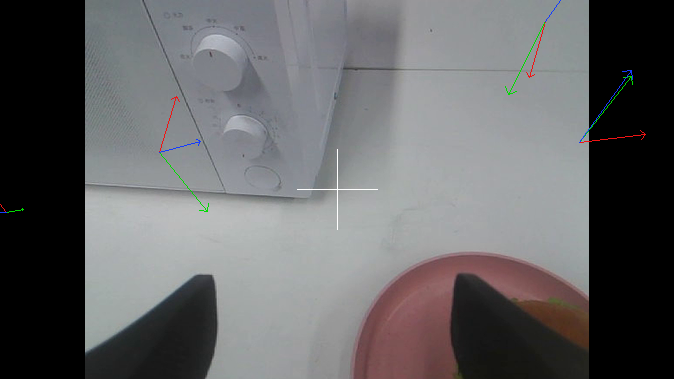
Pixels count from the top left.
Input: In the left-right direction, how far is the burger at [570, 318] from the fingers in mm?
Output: 145 mm to the right
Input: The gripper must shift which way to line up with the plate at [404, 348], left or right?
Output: right
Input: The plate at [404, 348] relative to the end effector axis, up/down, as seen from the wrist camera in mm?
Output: 174 mm down
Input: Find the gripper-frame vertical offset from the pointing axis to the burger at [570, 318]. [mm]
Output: 94 mm down
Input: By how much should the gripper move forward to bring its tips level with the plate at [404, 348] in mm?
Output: 184 mm
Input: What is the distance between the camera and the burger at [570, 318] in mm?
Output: 264 mm
